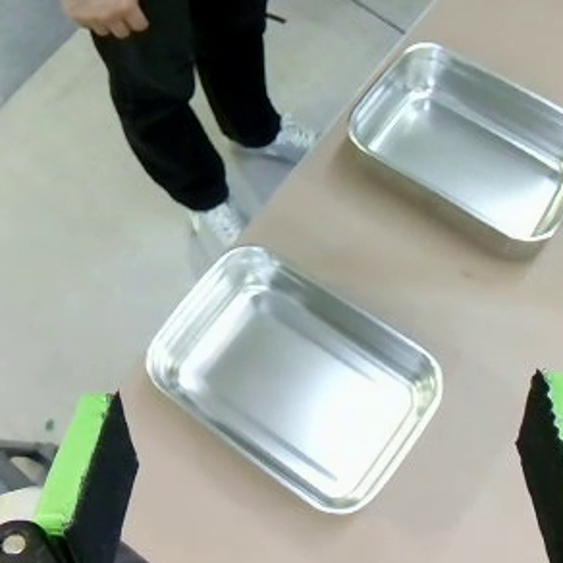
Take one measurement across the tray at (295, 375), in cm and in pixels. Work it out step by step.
True size ≈ 12.9 cm
Edge pixels: (241, 450), (347, 302)
Size in pixels = √((347 − 241)² + (450 − 302)²) = 182 px
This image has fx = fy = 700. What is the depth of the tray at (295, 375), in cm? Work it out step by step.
Distance = focal length × true size / size in pixels = 700 × 12.9 / 182 = 49.6 cm
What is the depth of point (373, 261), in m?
0.550
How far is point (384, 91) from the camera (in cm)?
57.6
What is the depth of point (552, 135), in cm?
55.8
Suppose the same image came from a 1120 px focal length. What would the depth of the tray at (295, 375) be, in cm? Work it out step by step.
Distance = focal length × true size / size in pixels = 1120 × 12.9 / 182 = 79.4 cm
